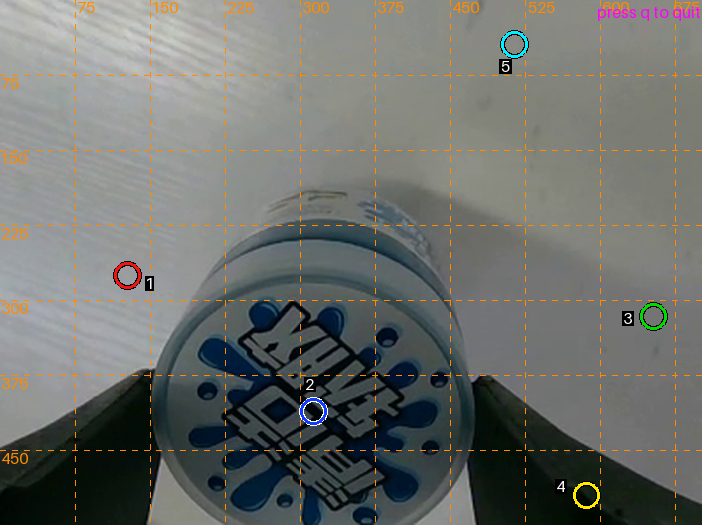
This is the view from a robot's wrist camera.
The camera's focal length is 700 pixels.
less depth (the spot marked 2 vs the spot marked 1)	The spot marked 2.
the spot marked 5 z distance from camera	0.228 meters.
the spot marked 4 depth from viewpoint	0.080 meters.
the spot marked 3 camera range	0.248 meters.
